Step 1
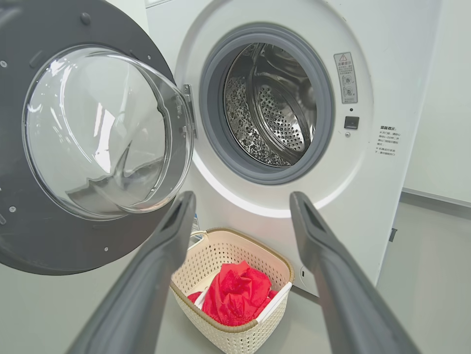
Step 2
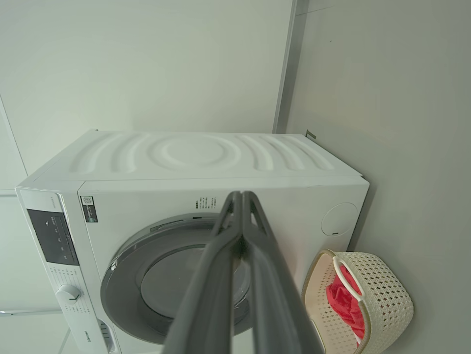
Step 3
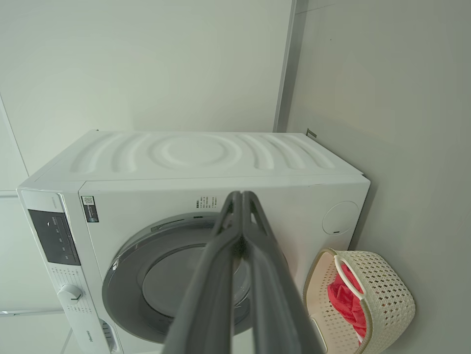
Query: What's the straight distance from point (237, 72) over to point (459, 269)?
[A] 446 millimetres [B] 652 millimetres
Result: B
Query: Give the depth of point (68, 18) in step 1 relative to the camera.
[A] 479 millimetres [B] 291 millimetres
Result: B
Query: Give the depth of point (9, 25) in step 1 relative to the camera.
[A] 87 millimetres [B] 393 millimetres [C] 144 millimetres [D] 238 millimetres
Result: D
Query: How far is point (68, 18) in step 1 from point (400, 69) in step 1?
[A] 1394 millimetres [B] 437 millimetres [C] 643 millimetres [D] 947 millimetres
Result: B
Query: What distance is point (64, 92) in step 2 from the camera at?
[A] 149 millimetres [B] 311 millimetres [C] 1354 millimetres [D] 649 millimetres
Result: D
